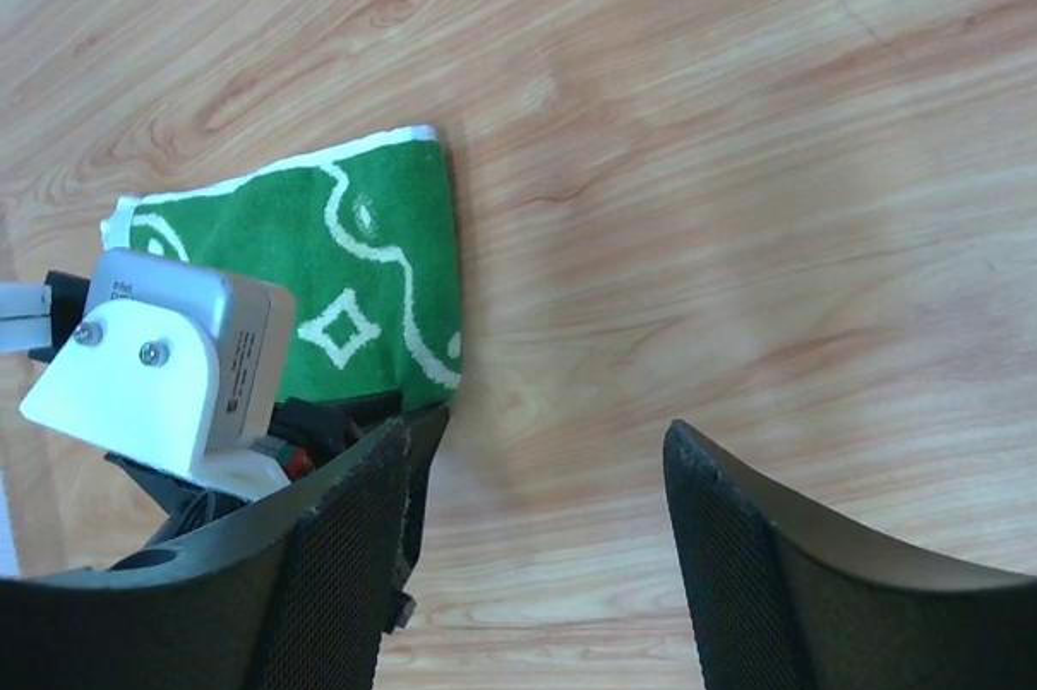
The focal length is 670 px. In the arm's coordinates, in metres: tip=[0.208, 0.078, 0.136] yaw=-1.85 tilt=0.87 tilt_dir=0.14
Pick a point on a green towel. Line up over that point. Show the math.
Green towel: at (345, 223)
Going straight down, the gripper lands at: (680, 378)
Error right in the picture ≈ -0.151 m
Error up in the picture ≈ 0.066 m
Picture right, in the arm's axes = (cos(yaw), sin(yaw)) = (cos(-1.85), sin(-1.85)) = (-0.276, -0.961)
Picture up, in the arm's axes = (-sin(yaw), cos(yaw)) = (0.961, -0.276)
Move = error right × picture right + error up × picture up = -0.151 × (-0.276, -0.961) + 0.066 × (0.961, -0.276) = (0.105, 0.127) m
New position = tip + move = (0.208, 0.078) + (0.105, 0.127) = (0.313, 0.205) m
Distance to move = √(0.105² + 0.127²) = 0.165 m
Lined up already (within 0.02 m)? 0.165 ≥ 0.02, so no
